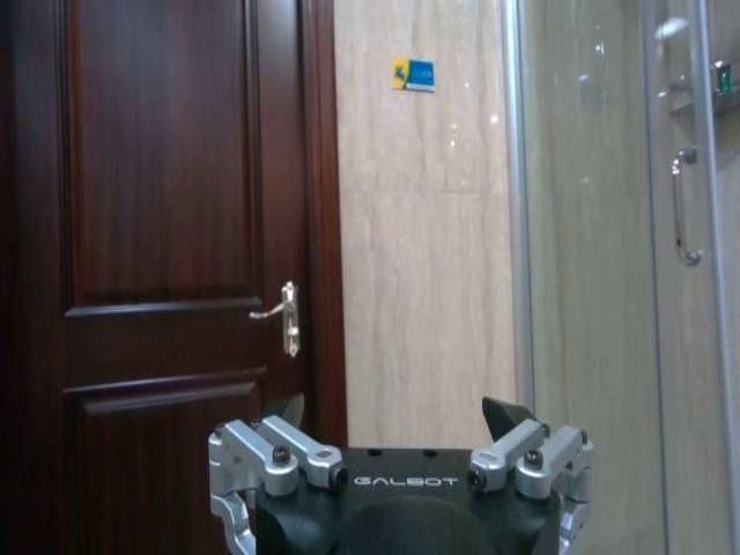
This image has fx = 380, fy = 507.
Depth to the point at (723, 362), please.
Answer:
25.0 inches
Depth to the point at (518, 248), please.
Answer:
41.5 inches
Depth to the point at (544, 405), please.
Answer:
39.3 inches
Depth to the point at (569, 87), please.
Answer:
37.5 inches
